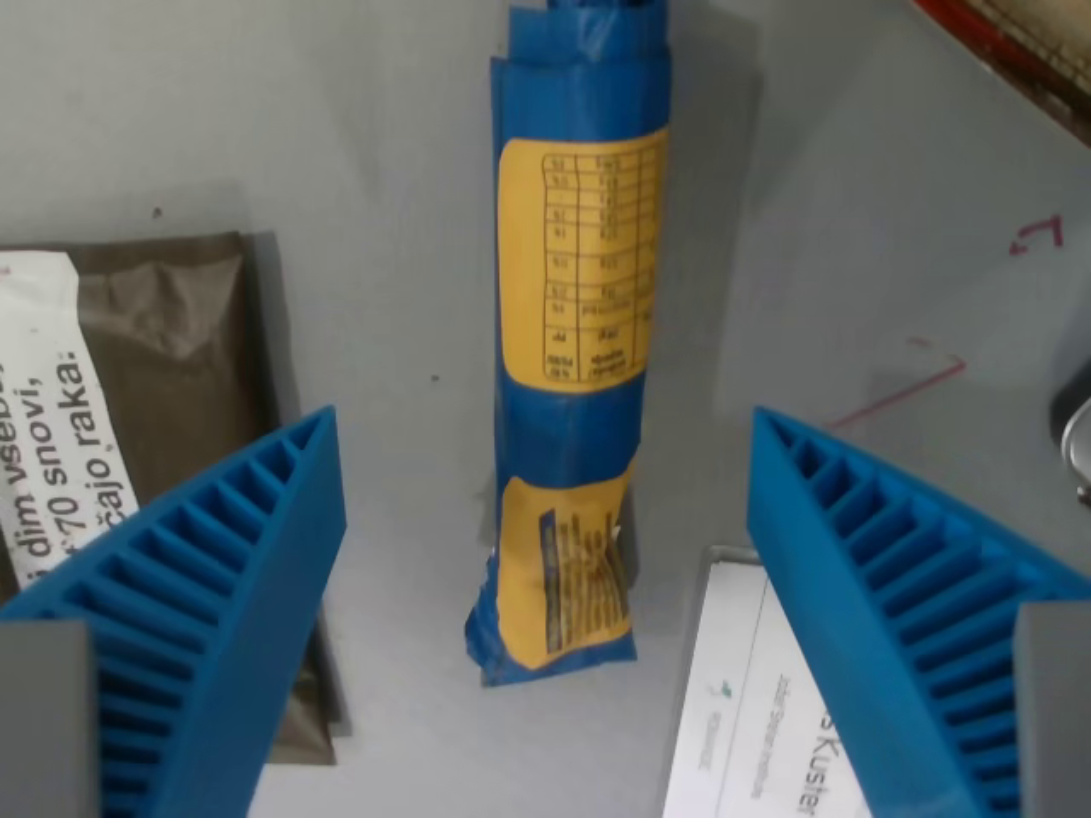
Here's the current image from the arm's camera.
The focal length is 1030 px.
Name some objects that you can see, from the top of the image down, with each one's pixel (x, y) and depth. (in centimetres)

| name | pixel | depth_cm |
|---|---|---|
| blue cookie package | [582, 89] | 18.4 |
| brown tobacco pouch | [169, 331] | 23.4 |

